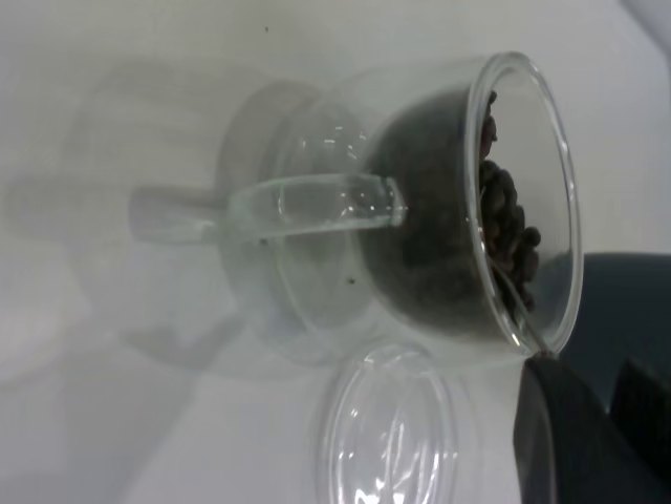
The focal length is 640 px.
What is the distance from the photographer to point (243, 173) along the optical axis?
0.21 m

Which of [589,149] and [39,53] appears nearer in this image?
[39,53]

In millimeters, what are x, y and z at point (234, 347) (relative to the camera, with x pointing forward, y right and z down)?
(198, -33, 27)

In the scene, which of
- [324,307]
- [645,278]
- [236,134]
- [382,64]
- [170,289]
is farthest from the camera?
[645,278]

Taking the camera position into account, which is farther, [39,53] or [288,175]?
[288,175]

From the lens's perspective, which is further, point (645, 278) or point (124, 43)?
point (645, 278)

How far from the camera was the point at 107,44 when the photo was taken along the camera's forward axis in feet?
0.56

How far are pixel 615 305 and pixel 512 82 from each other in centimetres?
19.7

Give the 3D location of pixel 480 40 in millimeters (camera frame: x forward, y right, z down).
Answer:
(362, 77, -123)

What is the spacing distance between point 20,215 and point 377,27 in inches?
7.15

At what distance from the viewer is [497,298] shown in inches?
6.58

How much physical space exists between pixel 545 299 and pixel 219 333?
0.348ft

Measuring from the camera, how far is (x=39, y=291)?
0.15 metres

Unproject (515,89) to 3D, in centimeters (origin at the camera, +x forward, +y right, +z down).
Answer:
(20.1, 5.4, -5.3)

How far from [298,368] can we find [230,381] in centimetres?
3.1

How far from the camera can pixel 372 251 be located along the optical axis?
0.19 m

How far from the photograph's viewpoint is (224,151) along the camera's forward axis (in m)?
0.20

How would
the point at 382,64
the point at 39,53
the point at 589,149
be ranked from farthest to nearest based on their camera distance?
1. the point at 589,149
2. the point at 382,64
3. the point at 39,53

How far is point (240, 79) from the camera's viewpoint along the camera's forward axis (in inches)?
8.28

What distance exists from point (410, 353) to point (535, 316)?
0.08m

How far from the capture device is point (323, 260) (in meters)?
0.23

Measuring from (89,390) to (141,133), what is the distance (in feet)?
0.23

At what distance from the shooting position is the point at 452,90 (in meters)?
0.18
